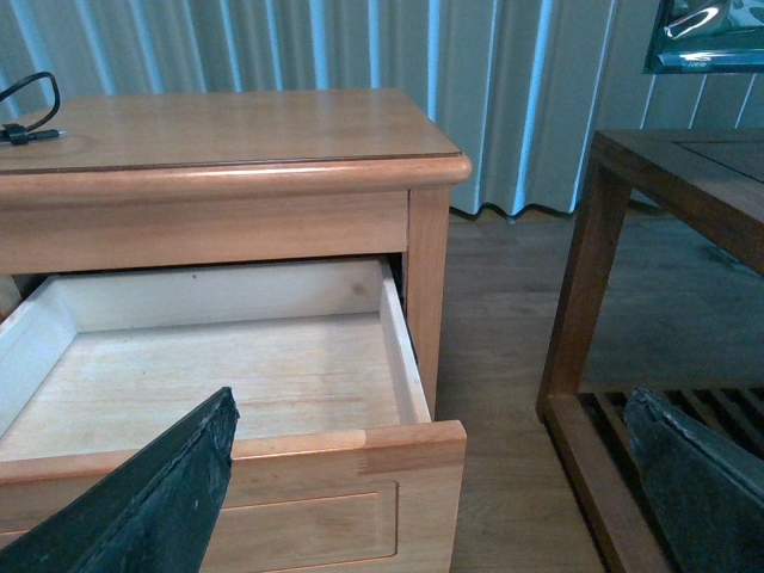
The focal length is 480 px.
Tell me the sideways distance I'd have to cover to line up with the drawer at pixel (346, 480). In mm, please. Left by 28 millimeters.
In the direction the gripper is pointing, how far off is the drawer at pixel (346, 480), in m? 0.101 meters.
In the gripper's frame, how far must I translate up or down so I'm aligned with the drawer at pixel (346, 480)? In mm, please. Down by 154 millimeters.
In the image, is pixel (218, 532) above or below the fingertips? Below.
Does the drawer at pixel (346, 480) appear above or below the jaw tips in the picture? Below.
